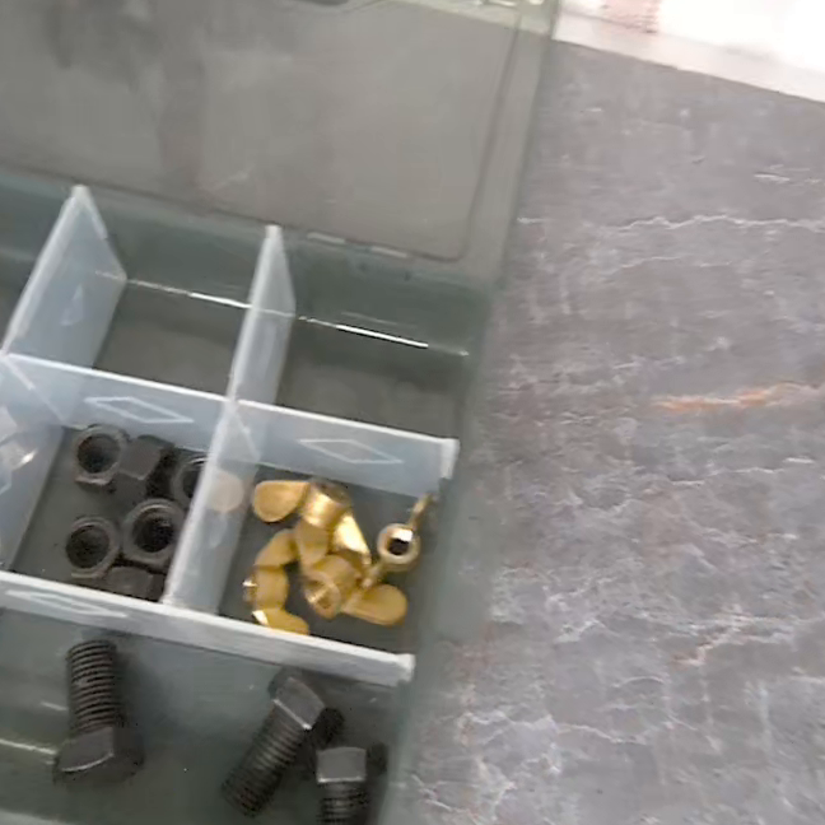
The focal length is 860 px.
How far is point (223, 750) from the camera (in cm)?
28.5
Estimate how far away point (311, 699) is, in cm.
27.1
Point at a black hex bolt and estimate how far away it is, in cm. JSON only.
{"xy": [304, 725], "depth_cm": 26.9}
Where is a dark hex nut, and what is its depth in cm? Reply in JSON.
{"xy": [92, 443], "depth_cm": 31.1}
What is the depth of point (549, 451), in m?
0.34
